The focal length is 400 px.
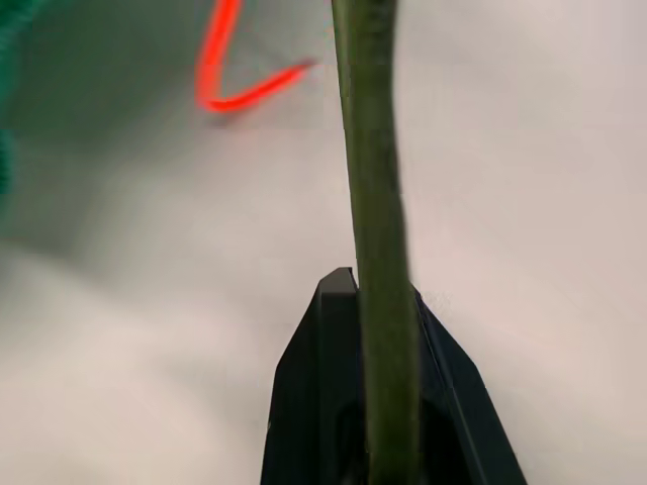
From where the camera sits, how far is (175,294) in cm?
13.7

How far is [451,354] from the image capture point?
0.228 feet

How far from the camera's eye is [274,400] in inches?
2.44

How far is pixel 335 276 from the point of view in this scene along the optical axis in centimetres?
8.0

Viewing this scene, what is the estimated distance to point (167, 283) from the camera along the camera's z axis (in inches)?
5.42

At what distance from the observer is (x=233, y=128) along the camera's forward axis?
5.92 inches

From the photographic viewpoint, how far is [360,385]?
0.209 ft

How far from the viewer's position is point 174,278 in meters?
0.14
